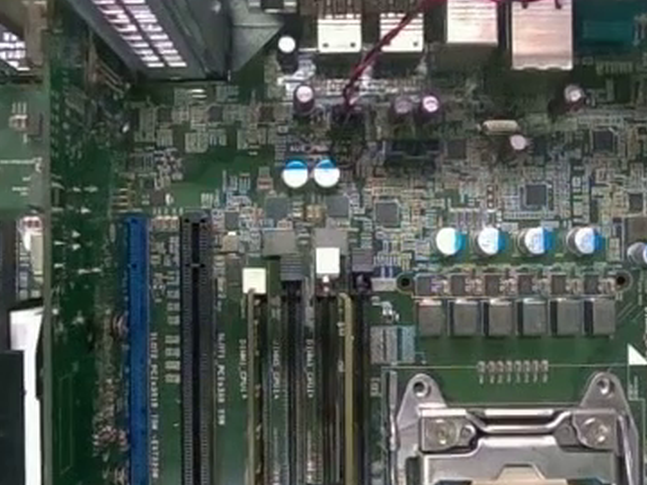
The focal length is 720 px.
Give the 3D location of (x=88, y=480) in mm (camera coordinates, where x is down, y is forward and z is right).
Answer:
(57, 168, -56)

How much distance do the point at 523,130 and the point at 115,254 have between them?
0.13 meters

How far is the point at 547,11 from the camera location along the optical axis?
0.630 ft

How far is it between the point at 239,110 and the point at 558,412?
0.436 feet

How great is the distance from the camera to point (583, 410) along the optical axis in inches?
8.47

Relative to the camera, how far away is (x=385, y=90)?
21.9 centimetres

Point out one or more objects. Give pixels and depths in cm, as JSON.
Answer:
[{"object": "motherboard", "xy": [541, 164], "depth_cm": 22.0}]

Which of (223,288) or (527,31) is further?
(223,288)

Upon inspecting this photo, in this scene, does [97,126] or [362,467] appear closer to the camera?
[97,126]

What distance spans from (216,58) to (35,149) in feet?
0.21

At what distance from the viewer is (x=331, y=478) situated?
213 mm

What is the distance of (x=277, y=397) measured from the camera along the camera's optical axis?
21.5 cm

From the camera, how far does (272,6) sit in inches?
7.72

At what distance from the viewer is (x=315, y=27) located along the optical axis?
0.705 feet

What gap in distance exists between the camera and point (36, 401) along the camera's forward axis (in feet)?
0.48

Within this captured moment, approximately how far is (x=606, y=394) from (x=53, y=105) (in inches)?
6.89

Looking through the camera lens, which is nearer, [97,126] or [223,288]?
[97,126]

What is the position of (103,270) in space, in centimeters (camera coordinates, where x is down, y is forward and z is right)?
(0.7, 18.0, -5.6)
